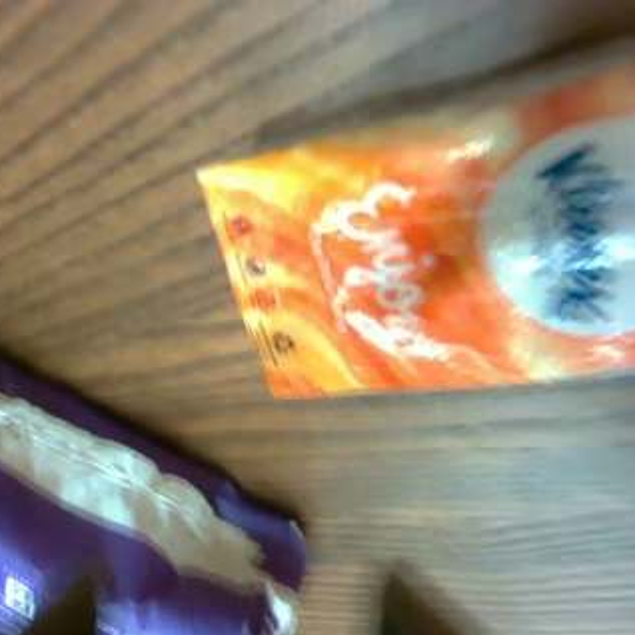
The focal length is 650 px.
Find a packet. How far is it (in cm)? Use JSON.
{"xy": [444, 240], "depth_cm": 10.9}
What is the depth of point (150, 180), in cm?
15.6
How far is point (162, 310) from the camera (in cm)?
17.4
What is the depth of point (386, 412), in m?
0.164
